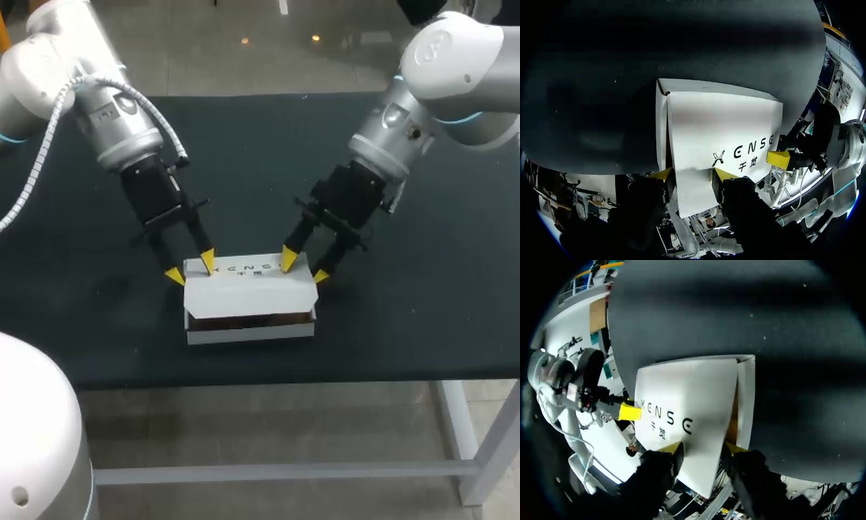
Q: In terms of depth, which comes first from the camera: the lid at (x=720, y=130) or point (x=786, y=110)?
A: lid at (x=720, y=130)
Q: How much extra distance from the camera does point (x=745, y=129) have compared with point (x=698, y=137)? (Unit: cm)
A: 2.6
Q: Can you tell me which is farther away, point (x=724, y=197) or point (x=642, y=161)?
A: point (x=642, y=161)
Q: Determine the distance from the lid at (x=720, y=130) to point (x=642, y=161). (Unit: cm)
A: 14.9
